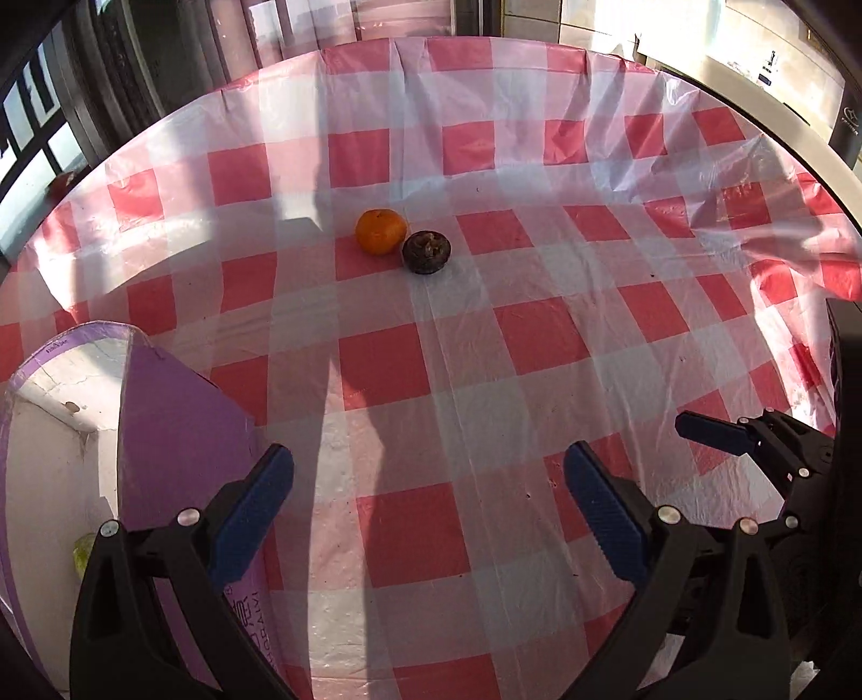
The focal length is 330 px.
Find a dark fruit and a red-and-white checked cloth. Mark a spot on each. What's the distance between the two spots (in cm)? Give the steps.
Dark fruit: pixel (426, 251), depth ≈ 24.2 cm
Red-and-white checked cloth: pixel (645, 263), depth ≈ 25.9 cm
Gap across the image ≈ 20.7 cm
Depth gap = 25.9 − 24.2 = 1.7 cm
Straight-line distance = √(gap across the image² + depth gap²) = √(20.7² + 1.7²) = 20.8 cm
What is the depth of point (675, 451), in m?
0.177
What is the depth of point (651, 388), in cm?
20.1
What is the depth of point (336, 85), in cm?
19.5
